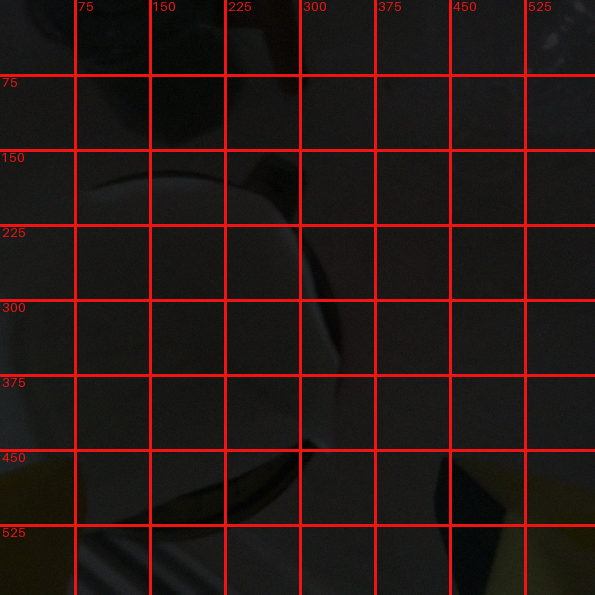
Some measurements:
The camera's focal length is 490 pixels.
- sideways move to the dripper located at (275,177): right 0.5 centimetres
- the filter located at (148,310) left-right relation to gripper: left
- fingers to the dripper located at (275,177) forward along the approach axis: 8.5 centimetres
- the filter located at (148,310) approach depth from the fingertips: 8.1 centimetres
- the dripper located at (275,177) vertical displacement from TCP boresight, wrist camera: up 3.9 centimetres
